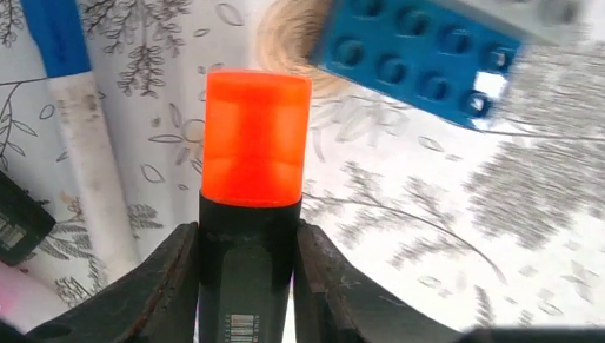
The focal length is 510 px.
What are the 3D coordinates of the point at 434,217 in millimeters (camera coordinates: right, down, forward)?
(52, 18, 208)

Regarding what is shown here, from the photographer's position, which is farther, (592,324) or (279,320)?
(592,324)

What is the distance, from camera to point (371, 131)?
0.193m

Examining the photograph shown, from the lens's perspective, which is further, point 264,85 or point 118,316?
point 264,85

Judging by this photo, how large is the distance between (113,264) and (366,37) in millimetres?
121

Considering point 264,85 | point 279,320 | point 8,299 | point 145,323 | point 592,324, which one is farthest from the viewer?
point 592,324

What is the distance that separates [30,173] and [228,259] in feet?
0.296

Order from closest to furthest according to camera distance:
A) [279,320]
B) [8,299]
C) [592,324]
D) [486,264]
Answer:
[279,320] → [8,299] → [486,264] → [592,324]

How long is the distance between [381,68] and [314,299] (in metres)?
0.095

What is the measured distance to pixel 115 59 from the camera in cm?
16.8

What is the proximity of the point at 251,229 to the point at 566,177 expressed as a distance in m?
0.146

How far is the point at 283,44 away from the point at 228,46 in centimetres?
1.9

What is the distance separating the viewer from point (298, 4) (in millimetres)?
175

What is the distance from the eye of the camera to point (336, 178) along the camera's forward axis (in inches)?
7.69

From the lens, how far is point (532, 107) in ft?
0.664

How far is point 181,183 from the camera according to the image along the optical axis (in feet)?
0.605

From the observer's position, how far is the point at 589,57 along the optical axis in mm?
201

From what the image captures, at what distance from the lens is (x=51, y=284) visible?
0.612 ft

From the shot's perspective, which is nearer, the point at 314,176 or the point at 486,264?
the point at 314,176

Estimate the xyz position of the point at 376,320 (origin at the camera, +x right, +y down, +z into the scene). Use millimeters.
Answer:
(11, 23, 79)

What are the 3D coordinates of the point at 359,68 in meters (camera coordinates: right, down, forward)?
(0.018, -0.032, 0.161)

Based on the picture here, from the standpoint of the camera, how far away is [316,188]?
195 mm

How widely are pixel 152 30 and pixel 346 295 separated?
12.0 centimetres
